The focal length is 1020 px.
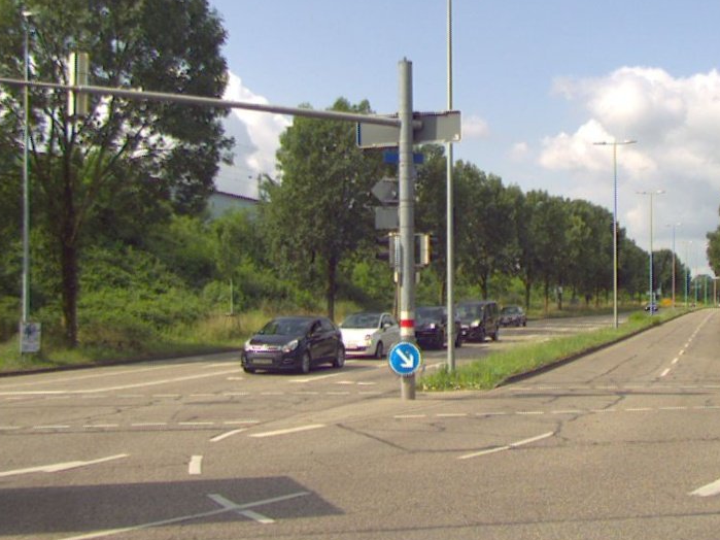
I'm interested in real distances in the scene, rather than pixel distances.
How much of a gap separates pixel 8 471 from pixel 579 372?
60.2 ft

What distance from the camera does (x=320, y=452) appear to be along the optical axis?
490 inches

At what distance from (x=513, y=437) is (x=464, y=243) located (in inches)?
2376

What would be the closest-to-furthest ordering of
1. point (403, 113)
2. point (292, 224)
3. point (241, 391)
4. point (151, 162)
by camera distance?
point (403, 113), point (241, 391), point (151, 162), point (292, 224)

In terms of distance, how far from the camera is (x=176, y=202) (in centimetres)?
3695

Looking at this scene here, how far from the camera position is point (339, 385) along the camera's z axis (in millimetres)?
22680

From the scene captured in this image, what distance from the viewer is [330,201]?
52164mm

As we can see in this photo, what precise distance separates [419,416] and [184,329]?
2943 cm

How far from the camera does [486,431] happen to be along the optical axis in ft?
47.1

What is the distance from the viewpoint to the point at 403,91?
19687 millimetres

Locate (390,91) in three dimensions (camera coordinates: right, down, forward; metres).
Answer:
(0.60, -3.28, 19.63)

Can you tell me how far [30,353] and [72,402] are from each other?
41.0 feet

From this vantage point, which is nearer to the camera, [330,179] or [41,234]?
[41,234]

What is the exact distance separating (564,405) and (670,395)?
11.4ft

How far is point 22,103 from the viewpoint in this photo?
3311cm

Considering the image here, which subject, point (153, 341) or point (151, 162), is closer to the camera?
point (151, 162)

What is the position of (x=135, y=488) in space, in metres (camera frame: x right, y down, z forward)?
(-2.16, 2.03, 9.86)

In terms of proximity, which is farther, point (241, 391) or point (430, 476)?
point (241, 391)

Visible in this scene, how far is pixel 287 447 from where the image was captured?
42.0ft

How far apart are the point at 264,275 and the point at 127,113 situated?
30906mm

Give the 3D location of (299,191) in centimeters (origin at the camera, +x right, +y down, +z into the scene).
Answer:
(-309, -386, 5247)

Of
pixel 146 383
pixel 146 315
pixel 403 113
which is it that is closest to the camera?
pixel 403 113

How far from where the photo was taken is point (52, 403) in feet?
61.6
